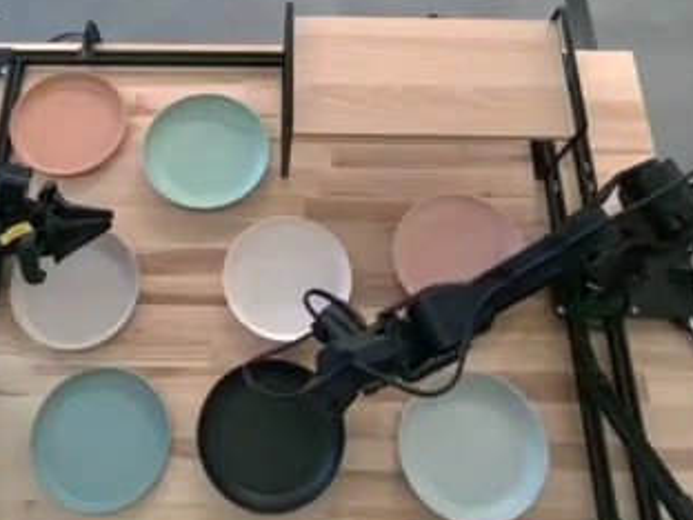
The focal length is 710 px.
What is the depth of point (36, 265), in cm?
79.2
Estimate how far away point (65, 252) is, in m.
0.86
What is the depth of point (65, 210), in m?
0.89
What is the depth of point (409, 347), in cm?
75.6
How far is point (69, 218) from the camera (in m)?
0.90
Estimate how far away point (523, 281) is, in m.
0.69
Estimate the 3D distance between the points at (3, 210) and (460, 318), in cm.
53.2
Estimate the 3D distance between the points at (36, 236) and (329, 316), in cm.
36.0
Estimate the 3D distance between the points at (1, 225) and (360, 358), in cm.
44.5
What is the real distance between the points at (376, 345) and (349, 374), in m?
0.04
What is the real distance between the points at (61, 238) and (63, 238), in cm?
0.3
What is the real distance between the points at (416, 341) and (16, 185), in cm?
49.1
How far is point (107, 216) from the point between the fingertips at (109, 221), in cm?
1.2
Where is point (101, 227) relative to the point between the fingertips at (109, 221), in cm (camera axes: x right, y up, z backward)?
-0.7, -0.7, 1.8
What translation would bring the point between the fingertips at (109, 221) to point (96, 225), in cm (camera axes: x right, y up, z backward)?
-1.2, -0.4, 2.1
